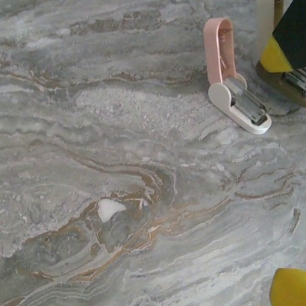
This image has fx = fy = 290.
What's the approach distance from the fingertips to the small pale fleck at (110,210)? Approximately 0.127 meters.
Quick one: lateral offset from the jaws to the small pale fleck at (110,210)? 0.011 meters to the left.
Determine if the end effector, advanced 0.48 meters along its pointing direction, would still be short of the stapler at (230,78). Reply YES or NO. NO.
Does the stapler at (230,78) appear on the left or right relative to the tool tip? Right.
